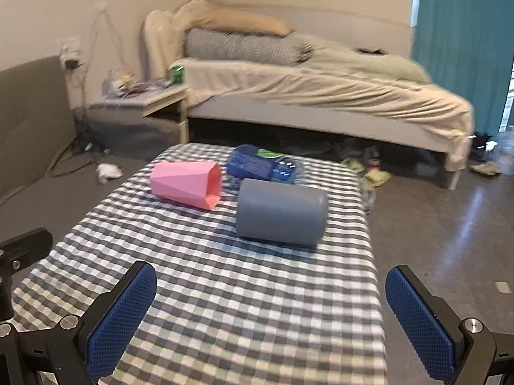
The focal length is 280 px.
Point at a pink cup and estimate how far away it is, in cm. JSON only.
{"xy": [188, 183], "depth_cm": 35.7}
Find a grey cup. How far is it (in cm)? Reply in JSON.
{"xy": [280, 213], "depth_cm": 29.9}
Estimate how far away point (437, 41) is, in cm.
240.1
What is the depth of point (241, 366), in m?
0.189
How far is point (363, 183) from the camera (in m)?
1.519
